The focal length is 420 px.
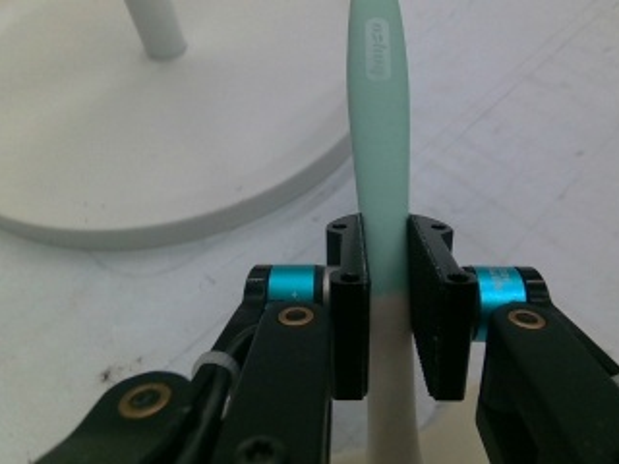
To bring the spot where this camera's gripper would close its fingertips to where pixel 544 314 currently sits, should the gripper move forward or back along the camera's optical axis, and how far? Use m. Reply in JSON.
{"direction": "back", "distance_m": 0.045}

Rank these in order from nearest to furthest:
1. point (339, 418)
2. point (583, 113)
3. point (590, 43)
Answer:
point (339, 418)
point (583, 113)
point (590, 43)

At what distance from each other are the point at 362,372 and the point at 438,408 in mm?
37

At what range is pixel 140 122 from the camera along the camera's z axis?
180mm

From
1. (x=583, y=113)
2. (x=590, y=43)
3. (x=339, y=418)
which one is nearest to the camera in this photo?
(x=339, y=418)

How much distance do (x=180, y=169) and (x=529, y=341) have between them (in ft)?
0.451

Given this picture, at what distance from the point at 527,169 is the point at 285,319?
0.459 feet

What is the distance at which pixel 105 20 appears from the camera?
0.735ft

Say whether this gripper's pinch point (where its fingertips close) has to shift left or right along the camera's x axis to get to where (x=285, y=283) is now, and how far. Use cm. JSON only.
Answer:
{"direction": "left", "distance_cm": 2.4}

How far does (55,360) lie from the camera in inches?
5.46

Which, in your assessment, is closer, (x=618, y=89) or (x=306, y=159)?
(x=306, y=159)

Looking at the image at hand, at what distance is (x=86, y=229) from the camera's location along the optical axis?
0.152m

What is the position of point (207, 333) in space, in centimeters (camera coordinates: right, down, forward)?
(-3.2, 3.3, 13.9)

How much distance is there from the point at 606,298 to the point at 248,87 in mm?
162

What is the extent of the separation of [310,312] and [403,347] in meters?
0.027

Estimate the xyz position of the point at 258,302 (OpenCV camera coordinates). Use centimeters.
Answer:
(-0.9, 1.3, 8.0)

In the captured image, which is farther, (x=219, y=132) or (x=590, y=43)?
(x=590, y=43)

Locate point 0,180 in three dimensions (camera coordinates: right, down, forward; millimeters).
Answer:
(-116, -19, 167)

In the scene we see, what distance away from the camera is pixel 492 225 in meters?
0.152

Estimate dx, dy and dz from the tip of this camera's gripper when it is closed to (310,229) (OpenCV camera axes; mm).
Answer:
(-18, -8, 45)

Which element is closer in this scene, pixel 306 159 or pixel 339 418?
pixel 339 418

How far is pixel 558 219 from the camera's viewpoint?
0.151m

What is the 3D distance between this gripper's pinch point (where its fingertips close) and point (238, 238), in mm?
64

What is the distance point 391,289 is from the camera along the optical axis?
90 mm

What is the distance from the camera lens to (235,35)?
209 mm

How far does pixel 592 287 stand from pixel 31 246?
0.661ft

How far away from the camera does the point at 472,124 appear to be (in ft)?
0.592
